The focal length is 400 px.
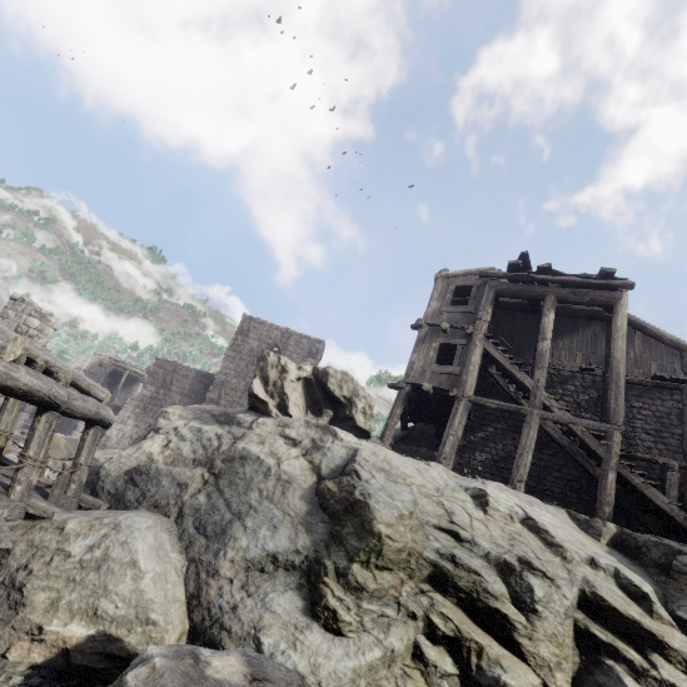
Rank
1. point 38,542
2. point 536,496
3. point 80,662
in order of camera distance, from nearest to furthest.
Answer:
point 80,662 → point 38,542 → point 536,496

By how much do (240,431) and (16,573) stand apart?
18.5 ft

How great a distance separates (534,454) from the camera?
15.0 m

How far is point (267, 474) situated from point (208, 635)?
336cm

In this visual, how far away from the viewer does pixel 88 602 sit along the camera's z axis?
632 centimetres

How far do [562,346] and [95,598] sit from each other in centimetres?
1722

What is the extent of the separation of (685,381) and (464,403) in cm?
778

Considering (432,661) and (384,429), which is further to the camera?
(384,429)

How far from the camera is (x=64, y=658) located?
19.3ft

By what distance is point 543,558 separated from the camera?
7.77m

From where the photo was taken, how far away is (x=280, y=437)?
34.3 ft

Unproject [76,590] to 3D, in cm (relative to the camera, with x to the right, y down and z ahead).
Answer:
(-453, 421, 644)

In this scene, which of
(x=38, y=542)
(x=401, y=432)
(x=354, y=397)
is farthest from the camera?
(x=401, y=432)

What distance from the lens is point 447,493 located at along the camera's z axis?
30.4 ft

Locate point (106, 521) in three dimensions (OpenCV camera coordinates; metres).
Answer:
(-4.61, 3.48, 7.48)

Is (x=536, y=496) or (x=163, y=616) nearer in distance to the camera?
(x=163, y=616)

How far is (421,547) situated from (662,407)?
12.2 meters

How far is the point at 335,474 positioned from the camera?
9.11 m

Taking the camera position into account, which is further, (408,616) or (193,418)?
(193,418)

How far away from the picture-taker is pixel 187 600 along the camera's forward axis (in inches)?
287

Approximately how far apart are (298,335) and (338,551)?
20983mm

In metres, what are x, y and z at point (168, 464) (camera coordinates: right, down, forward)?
(-5.02, 3.50, 11.12)

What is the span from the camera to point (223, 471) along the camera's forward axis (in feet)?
32.7
